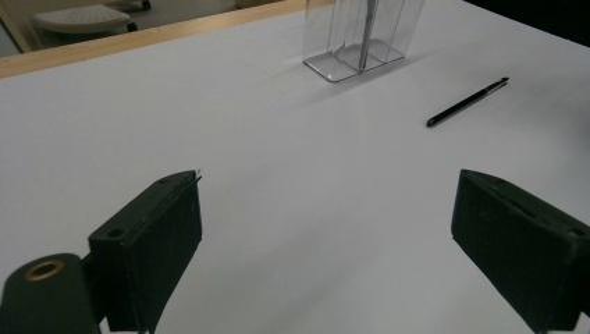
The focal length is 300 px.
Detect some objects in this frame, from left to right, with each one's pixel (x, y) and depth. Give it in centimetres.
1. white chair: [98, 18], 148.9 cm
2. clear plastic holder: [344, 39], 29.5 cm
3. black pen: [437, 118], 29.4 cm

